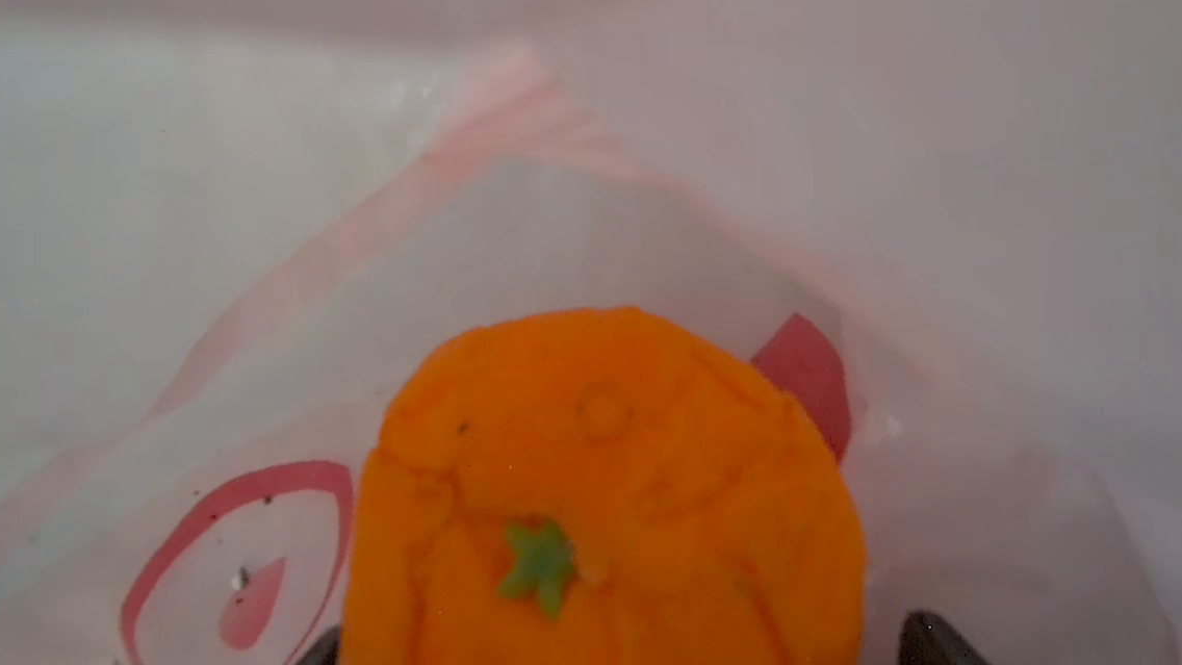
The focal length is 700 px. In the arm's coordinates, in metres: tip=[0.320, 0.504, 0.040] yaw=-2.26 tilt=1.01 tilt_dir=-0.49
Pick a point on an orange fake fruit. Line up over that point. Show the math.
Orange fake fruit: pixel (602, 611)
Spot straight below the gripper: (616, 654)
Offset right in the picture ≈ 0.007 m
Offset up in the picture ≈ 0.003 m
Picture right, in the arm's axes = (cos(yaw), sin(yaw)) = (cos(-2.26), sin(-2.26)) = (-0.636, -0.772)
Picture up, in the arm's axes = (-sin(yaw), cos(yaw)) = (0.772, -0.636)
Move = offset right × picture right + offset up × picture up = 0.007 × (-0.636, -0.772) + 0.003 × (0.772, -0.636) = (-0.002, -0.007) m
Target = tip + move = (0.320, 0.504) + (-0.002, -0.007) = (0.318, 0.497) m
Length of the move = √((-0.002)² + (-0.007)²) = 0.007 m
Lined up already (within 0.02 m)? 0.007 < 0.02, so yes
